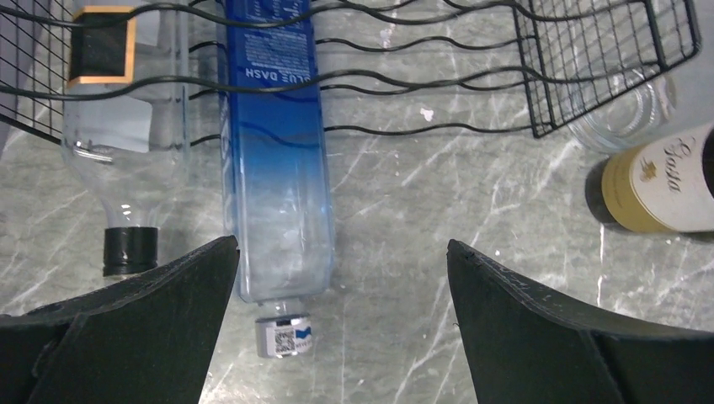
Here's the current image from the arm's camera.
Q1. Looking at this shot, are the fingertips on the left side of the black cap at pixel 130,250?
A1. No.

Q2. which way does the black cap at pixel 130,250 need to move to get to the silver cap at pixel 284,337? left or right?
A2. Right.

Q3. As seen in the frame, should the silver cap at pixel 284,337 be carried up or down to reach the black cap at pixel 130,250?
A3. Up.

